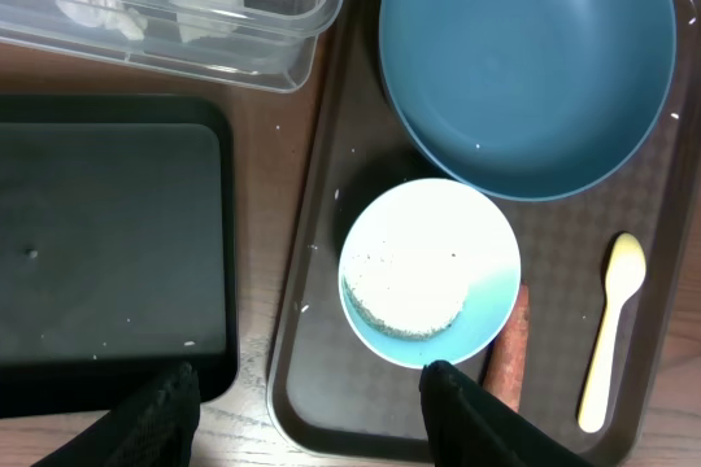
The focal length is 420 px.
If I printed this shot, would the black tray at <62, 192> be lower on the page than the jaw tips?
no
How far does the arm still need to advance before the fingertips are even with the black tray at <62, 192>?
0.186 metres
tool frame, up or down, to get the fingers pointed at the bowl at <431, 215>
down
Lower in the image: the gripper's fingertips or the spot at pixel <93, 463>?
the spot at pixel <93, 463>
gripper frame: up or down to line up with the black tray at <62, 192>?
down
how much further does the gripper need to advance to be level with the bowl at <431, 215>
0.199 metres
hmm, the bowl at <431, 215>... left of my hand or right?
right
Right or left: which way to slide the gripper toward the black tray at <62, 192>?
left
